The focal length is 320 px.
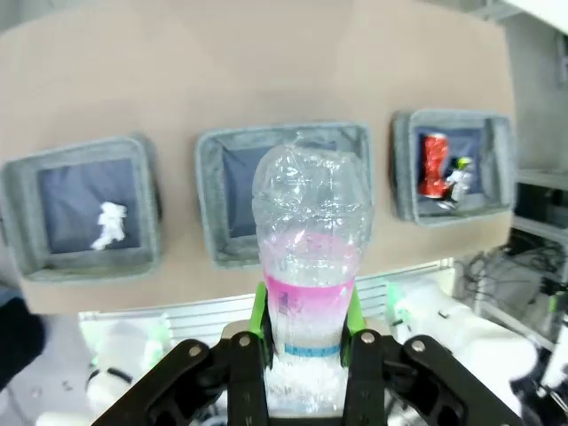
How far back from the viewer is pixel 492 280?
191.6cm

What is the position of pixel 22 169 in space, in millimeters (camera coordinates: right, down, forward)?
(-487, -89, 442)

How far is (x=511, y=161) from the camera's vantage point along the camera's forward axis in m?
0.598

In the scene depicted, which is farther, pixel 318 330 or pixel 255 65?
pixel 255 65

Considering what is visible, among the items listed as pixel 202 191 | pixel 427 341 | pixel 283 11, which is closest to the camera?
pixel 427 341

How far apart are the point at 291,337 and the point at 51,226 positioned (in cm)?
58.1

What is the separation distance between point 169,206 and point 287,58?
13.33 inches

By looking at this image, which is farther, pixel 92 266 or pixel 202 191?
pixel 92 266

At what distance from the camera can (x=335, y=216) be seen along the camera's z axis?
103mm

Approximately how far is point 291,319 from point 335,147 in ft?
1.623

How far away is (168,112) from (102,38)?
0.655 feet

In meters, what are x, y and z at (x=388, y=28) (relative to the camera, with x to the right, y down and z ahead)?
(0.204, -0.385, 0.556)

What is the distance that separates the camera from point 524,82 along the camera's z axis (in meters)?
1.717

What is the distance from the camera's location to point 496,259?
5.933ft

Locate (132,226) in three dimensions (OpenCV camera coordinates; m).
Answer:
(-0.276, 0.015, 0.528)

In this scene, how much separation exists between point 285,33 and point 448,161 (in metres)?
0.429

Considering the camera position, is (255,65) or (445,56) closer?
(255,65)

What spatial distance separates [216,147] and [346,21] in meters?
0.349

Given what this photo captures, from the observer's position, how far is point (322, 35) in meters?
0.533

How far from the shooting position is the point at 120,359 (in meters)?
0.591

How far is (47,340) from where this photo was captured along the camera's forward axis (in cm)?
130.5

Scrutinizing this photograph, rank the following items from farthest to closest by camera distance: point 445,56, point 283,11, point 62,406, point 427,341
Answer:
point 62,406 → point 445,56 → point 283,11 → point 427,341

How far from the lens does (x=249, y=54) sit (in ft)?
1.689
